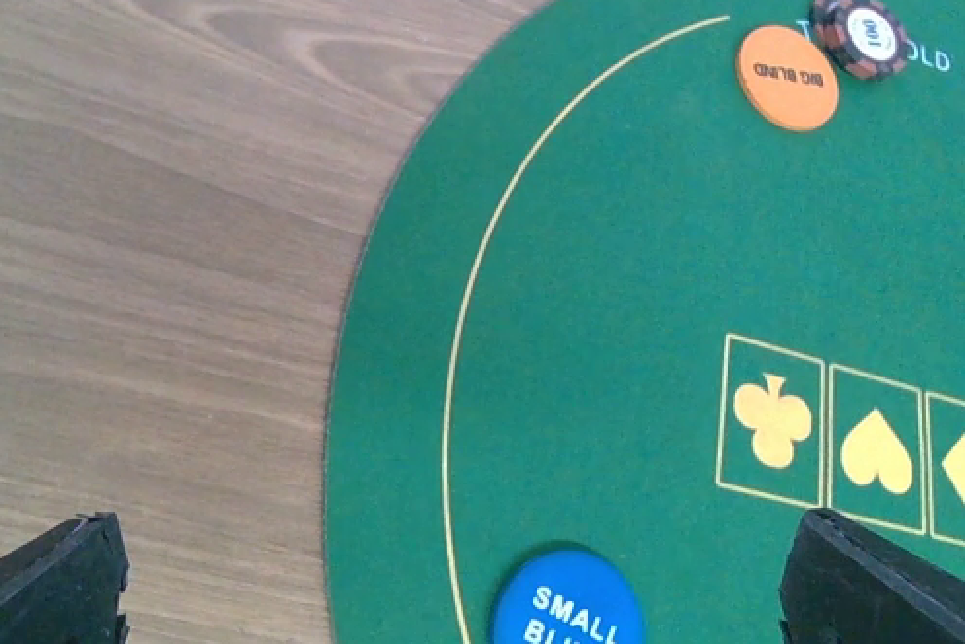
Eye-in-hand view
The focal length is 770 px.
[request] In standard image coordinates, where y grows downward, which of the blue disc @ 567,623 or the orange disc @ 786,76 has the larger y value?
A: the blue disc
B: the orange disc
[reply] A
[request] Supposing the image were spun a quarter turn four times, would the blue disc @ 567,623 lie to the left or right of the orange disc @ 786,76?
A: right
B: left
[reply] B
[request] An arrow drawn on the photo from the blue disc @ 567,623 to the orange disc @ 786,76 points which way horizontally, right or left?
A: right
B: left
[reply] A
